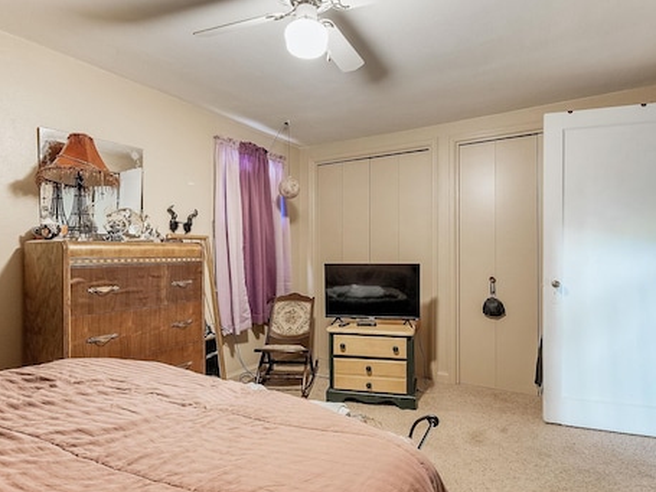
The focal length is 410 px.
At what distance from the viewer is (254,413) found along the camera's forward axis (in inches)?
48.2

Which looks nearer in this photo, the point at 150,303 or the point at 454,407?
the point at 150,303

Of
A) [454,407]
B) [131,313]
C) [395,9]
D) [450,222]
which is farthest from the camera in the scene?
[450,222]

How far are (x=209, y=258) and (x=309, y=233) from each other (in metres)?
1.44

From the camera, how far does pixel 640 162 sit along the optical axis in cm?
263

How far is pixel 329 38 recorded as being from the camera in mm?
1881

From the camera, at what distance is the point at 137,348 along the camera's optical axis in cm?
246

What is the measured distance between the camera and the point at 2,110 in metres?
2.35

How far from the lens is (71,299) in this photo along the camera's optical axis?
2169 mm

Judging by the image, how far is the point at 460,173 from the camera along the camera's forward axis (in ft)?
12.7

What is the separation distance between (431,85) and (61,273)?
2622 mm

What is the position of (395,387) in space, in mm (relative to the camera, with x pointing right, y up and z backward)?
(553, -1144, -3294)

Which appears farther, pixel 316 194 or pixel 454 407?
pixel 316 194

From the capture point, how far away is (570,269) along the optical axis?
110 inches

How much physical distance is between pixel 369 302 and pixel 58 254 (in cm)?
239

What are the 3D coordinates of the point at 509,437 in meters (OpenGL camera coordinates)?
(1.20, -1.27, -2.65)

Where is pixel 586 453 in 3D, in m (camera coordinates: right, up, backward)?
(1.56, -1.25, -2.41)

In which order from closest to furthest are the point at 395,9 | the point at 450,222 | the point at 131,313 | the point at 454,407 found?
the point at 395,9 < the point at 131,313 < the point at 454,407 < the point at 450,222

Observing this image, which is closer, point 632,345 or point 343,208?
point 632,345

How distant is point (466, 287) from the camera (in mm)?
3846

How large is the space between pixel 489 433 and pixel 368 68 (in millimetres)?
2572

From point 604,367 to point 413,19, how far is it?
8.29 ft

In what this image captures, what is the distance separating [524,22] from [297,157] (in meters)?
2.95
